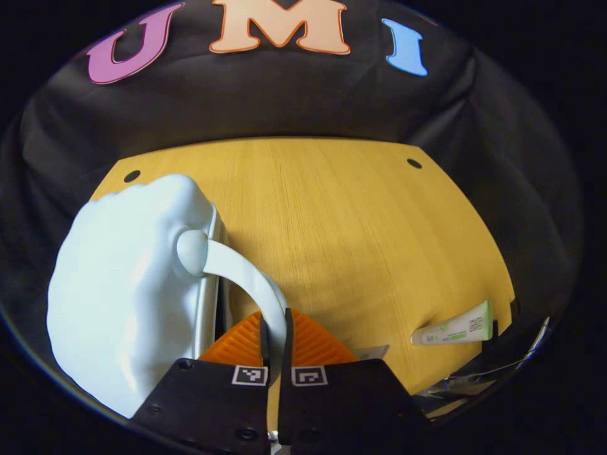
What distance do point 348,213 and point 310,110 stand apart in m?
0.355

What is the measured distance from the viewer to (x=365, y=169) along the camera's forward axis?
479mm

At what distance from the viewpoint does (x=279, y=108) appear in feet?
1.474

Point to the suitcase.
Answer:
(129, 303)

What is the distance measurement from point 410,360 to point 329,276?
214 mm

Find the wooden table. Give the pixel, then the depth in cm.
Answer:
(351,234), 34.8 cm

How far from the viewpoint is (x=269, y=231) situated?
33.0 cm

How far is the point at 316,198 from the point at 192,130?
41.3cm

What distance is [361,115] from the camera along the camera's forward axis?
0.506m

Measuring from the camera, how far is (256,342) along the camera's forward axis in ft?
0.303

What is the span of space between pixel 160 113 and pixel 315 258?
56.3 cm

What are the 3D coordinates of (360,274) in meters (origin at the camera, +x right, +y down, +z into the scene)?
(0.090, 0.083, 0.302)

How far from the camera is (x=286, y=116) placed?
18.82 inches

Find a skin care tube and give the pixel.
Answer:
[453,328]

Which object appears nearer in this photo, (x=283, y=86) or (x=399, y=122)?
(x=283, y=86)

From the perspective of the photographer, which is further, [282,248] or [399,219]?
[399,219]

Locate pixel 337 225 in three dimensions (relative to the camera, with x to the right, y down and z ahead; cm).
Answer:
(6.0, -0.5, 35.6)

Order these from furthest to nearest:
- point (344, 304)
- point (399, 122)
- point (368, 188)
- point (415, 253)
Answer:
point (399, 122)
point (368, 188)
point (415, 253)
point (344, 304)

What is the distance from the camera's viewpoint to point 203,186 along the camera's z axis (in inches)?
14.94

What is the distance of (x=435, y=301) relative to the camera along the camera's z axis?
28.1 cm
